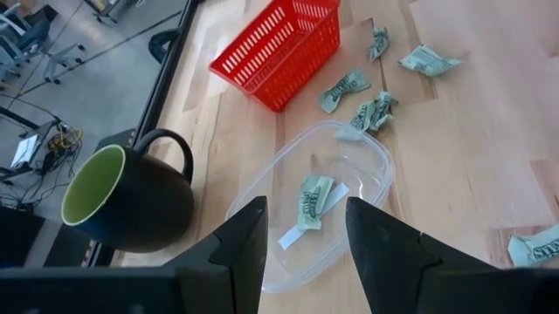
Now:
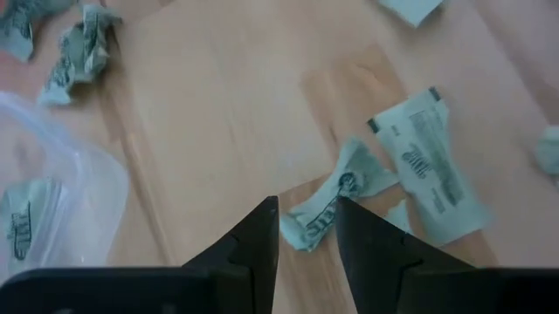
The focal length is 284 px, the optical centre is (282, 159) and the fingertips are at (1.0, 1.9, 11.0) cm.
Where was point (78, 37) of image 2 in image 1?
[373, 106]
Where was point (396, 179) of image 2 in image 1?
out of view
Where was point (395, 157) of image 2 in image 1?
out of view
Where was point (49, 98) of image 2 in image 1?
[345, 135]
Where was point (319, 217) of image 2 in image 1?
[546, 246]
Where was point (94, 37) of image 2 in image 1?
[385, 108]
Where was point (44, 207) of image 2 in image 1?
[326, 193]
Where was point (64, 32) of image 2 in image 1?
[366, 103]
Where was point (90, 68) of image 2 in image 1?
[380, 123]
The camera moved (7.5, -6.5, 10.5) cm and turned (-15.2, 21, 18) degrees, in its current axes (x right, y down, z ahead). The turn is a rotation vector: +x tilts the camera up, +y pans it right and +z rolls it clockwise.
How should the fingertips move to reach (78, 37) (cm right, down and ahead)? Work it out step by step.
Match in image 1: (373, 106)
Lens distortion: small
Without the rotation = (373, 106) rotated by (15.2, -21, -18) degrees = (236, 15)
Disparity in x = 236 - 78 = 158 px
Pixels from centre = 236 - 282 = -46 px
Depth = (focal length × move right - pixels from centre × move ahead) / disparity = (284 × 7.5 - (-46) × 10.5) / 158 = (2130 - (-483)) / 158 = 2613 / 158 = 16.5 cm
Right of the camera ≈ -12.0 cm
Down from the camera ≈ -7.2 cm
From the fingertips = (right, down, depth) - fingertips = (-12.0, -7.2, 16.5) - (1.0, 1.9, 11.0) = (-13.0, -9.1, 5.5) cm
Is that point where the fingertips would close? no
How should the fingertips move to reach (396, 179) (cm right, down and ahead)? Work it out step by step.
Match in image 1: out of view, so can't triangulate
Depth ≈ 12.5 cm
Right of the camera = (x - centre x) × depth / focal length = (396 - 282) × 12.5 / 284 = 5.0 cm
Down from the camera = (y - centre y) × depth / focal length = (179 - 159) × 12.5 / 284 = 0.9 cm
From the fingertips = (right, down, depth) - fingertips = (5.0, 0.9, 12.5) - (1.0, 1.9, 11.0) = (4.0, -1.0, 1.5) cm
Is that point where the fingertips would close? no
